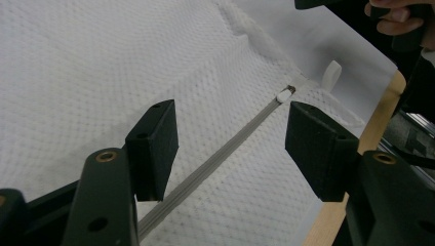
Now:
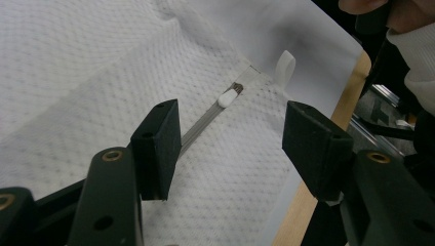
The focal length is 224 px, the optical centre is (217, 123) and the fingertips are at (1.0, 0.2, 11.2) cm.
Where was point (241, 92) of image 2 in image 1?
[294, 93]
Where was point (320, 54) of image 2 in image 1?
[358, 71]
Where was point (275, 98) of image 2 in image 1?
[322, 99]
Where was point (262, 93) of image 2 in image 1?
[311, 94]
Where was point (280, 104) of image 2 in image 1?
[326, 103]
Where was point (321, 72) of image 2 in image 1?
[359, 84]
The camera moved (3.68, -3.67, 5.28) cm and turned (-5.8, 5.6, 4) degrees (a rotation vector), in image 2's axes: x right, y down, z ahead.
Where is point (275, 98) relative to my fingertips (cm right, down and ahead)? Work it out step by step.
Match in image 1: (322, 99)
Lens distortion: small
With the camera's turn undone = (322, 99) rotated by (5.8, -5.6, -4) degrees = (295, 71)
Disparity in y = 71 - 98 = -27 px
Pixels from centre = 71 - 123 = -52 px
Depth = (focal length * move down - pixels from centre * move ahead) / disparity = (224 * (-3.67) - (-52) * 5.28) / (-27) = (-822.08 - (-274.56)) / (-27) = -547.52 / (-27) = 20.3 cm
Right of the camera = (x - centre x) * depth / focal length = (275 - 217) * 20.3 / 224 = 5.3 cm
Down from the camera = (y - centre y) * depth / focal length = (98 - 123) * 20.3 / 224 = -2.3 cm
Offset = (right, down, depth) - fingertips = (5.3, -2.3, 20.3) - (1.0, 0.2, 11.2) = (4.3, -2.5, 9.1) cm
Between the fingers? no
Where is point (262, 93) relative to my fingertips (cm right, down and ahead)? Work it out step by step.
Match in image 1: (311, 94)
Lens distortion: small
With the camera's turn undone = (311, 94) rotated by (5.8, -5.6, -4) degrees = (285, 66)
Disparity in y = 66 - 93 = -27 px
Pixels from centre = 66 - 123 = -57 px
Depth = (focal length * move down - pixels from centre * move ahead) / disparity = (224 * (-3.67) - (-57) * 5.28) / (-27) = (-822.08 - (-300.96)) / (-27) = -521.12 / (-27) = 19.3 cm
Right of the camera = (x - centre x) * depth / focal length = (262 - 217) * 19.3 / 224 = 3.9 cm
Down from the camera = (y - centre y) * depth / focal length = (93 - 123) * 19.3 / 224 = -2.6 cm
Offset = (right, down, depth) - fingertips = (3.9, -2.6, 19.3) - (1.0, 0.2, 11.2) = (2.9, -2.8, 8.1) cm
Between the fingers? no
